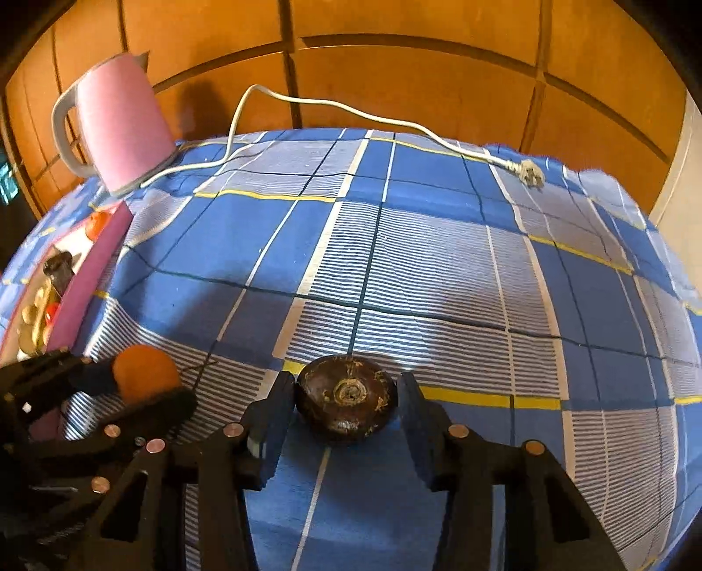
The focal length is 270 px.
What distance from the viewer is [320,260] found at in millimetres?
183

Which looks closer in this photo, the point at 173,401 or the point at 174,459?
the point at 174,459

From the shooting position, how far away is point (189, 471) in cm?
6.2

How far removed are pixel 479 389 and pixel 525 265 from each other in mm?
117

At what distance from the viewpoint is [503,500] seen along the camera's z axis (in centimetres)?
8.7

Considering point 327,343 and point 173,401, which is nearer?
point 173,401

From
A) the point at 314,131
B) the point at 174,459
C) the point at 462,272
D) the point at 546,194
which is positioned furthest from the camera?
the point at 314,131

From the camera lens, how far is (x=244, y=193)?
24.2cm

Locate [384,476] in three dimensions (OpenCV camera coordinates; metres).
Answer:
(0.017, 0.076, 0.102)

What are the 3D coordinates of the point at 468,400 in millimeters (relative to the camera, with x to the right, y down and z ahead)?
(63, 48, 122)

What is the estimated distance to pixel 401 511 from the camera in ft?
0.30

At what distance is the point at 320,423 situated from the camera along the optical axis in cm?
10.4

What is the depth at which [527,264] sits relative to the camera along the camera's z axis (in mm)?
179

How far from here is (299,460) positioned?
10.7 centimetres

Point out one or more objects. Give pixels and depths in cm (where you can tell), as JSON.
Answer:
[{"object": "pink kettle", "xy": [123, 119]}, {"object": "dark brown round fruit", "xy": [347, 400], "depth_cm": 10.6}, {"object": "orange", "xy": [145, 371], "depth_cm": 9.9}]

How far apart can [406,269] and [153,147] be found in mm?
411

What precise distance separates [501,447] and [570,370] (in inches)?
4.16

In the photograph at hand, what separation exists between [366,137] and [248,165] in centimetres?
15.8
